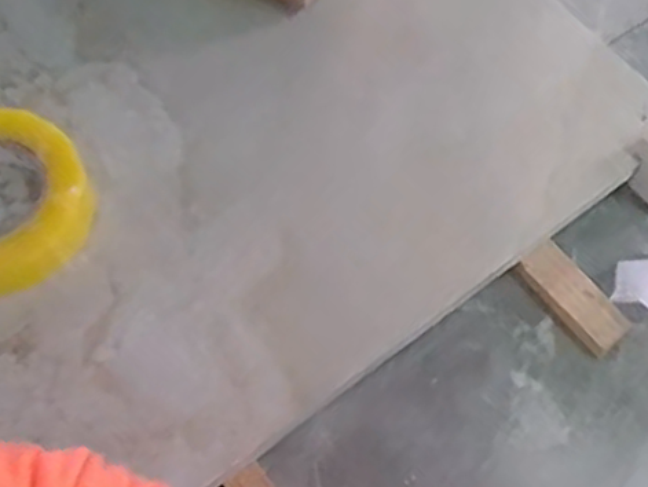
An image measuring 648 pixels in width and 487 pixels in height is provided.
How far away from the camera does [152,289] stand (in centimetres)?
57.6

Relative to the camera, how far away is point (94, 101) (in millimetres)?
652

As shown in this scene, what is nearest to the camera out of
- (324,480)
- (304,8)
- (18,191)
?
(324,480)

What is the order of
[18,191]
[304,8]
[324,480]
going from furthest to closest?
[304,8] > [18,191] > [324,480]

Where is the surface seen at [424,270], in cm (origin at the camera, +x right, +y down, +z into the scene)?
(6.6, 1.8, 58.3)

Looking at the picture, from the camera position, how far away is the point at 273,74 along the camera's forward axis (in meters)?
0.66

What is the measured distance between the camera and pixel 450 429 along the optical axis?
1.882ft

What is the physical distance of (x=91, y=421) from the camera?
0.54m

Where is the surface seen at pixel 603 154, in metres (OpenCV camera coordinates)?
(0.195, -0.062, 0.617)

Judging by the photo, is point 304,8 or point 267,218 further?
point 304,8

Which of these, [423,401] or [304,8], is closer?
[423,401]

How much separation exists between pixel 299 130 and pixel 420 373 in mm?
191

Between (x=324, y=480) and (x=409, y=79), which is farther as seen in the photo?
(x=409, y=79)

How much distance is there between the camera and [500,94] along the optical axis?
0.64m

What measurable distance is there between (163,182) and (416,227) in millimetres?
173

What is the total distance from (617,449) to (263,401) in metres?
0.23

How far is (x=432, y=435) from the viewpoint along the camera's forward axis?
572mm

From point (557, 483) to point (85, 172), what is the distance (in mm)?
363

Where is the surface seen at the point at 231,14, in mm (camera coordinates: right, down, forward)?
(-70, -173, 683)

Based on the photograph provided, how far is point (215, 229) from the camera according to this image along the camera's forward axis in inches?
23.46

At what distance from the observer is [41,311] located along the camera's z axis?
572mm

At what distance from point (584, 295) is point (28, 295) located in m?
0.37

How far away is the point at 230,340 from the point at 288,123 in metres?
0.17
